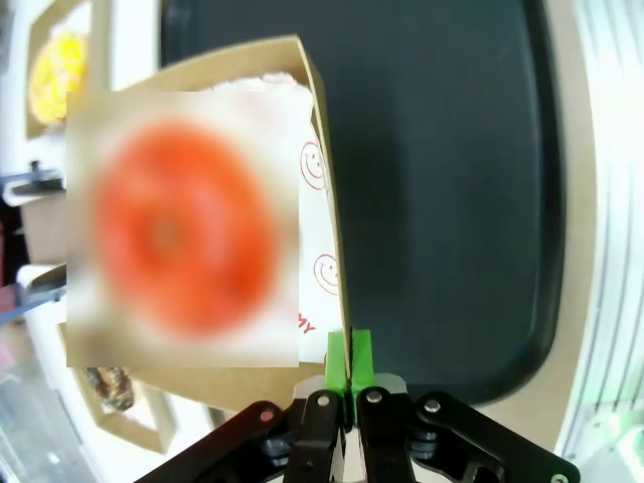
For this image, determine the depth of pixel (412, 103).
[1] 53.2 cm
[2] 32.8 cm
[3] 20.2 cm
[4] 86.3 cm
3
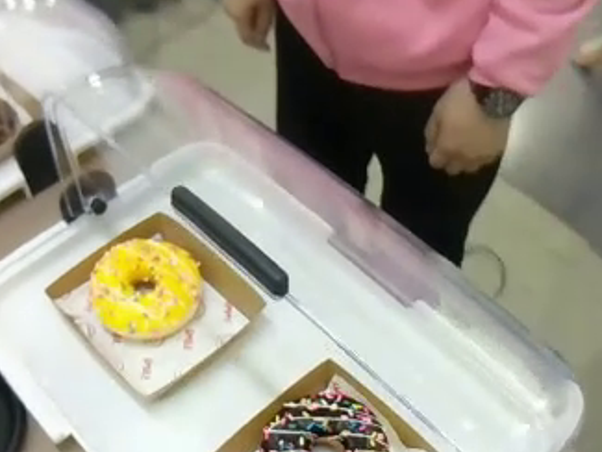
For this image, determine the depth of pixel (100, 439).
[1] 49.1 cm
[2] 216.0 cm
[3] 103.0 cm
1
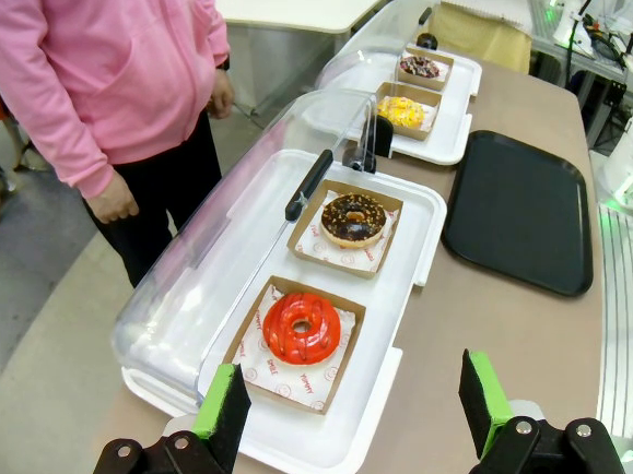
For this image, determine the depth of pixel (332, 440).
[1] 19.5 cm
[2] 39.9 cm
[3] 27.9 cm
2
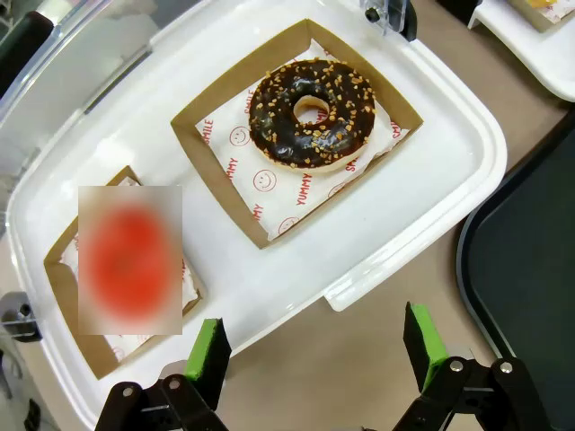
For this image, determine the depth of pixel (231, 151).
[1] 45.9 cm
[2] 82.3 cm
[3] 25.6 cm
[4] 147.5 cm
3
